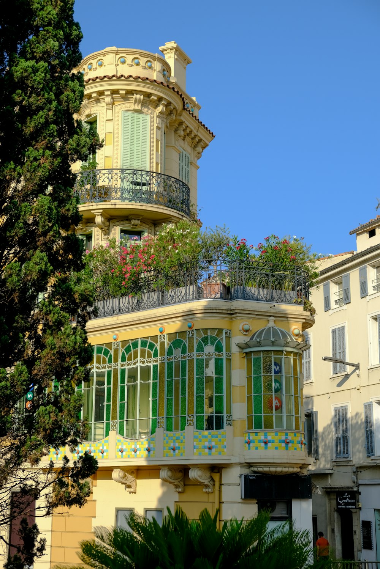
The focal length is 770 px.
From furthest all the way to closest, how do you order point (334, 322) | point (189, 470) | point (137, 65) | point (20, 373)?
1. point (334, 322)
2. point (137, 65)
3. point (189, 470)
4. point (20, 373)

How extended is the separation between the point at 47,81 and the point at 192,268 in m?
6.46

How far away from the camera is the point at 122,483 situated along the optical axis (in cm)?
1884

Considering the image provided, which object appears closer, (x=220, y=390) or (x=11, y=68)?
(x=11, y=68)

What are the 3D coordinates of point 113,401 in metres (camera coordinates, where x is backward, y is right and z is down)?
(-19.52, -1.95, 2.99)

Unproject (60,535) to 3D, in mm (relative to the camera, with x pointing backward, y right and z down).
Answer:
(-19859, -3357, 6492)

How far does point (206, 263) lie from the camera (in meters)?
19.3

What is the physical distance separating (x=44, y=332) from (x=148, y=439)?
210 inches

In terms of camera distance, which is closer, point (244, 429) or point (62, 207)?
point (62, 207)

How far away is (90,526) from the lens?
1939 centimetres

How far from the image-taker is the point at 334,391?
3164cm

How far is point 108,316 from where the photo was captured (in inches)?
794

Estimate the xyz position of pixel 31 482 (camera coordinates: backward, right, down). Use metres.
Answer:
(-21.02, -4.33, 5.42)

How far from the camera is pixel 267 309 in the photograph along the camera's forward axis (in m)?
18.6

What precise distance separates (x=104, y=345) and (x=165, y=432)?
3.18 m

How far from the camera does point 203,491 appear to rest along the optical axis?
1762 centimetres

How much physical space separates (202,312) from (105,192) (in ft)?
22.0

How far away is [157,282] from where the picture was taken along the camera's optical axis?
65.3 feet

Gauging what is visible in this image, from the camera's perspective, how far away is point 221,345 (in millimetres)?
18266

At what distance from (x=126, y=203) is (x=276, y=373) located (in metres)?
7.70

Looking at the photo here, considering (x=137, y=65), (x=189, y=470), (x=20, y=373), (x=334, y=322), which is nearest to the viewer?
(x=20, y=373)

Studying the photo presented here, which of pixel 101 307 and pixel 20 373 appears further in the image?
pixel 101 307

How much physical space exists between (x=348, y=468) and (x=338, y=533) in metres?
2.73
